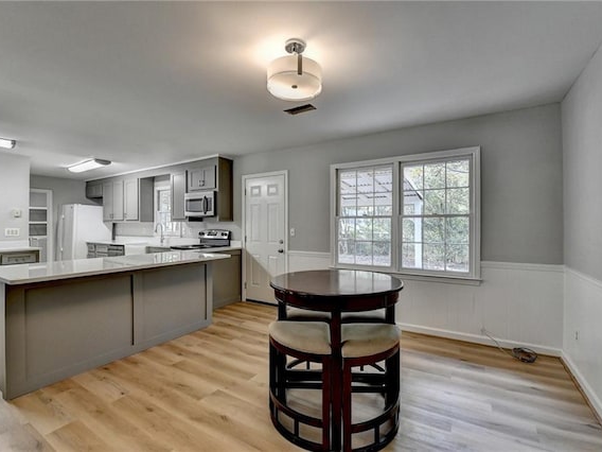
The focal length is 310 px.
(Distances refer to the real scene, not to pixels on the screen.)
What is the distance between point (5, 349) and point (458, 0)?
3.58m

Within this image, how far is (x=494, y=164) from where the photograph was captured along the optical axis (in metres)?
3.10

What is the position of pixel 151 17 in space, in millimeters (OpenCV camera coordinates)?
(-818, -1140, 1716)

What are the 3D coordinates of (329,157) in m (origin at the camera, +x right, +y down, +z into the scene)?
(0.39, -0.93, 4.19)

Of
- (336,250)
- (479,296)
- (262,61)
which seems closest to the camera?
(262,61)

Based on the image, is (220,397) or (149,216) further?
(149,216)

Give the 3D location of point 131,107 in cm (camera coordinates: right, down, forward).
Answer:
(-162, -114, 303)

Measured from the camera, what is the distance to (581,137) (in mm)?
2331

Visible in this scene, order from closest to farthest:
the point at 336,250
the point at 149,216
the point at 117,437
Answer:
the point at 117,437 → the point at 336,250 → the point at 149,216

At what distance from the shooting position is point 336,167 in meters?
4.06

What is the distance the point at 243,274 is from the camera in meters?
5.06

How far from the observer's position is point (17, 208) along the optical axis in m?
4.85

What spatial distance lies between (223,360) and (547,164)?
3528 mm

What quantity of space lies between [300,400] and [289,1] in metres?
2.44

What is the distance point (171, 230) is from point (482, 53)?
5.59m

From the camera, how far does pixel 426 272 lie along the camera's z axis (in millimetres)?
3430

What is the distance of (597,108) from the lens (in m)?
2.03

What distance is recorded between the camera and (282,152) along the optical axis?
4641mm

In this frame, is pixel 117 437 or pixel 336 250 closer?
pixel 117 437

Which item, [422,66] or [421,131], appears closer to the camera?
[422,66]

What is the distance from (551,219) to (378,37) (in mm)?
2376

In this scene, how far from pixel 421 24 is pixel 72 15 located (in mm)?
1917

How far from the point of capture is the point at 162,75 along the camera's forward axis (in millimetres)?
2390
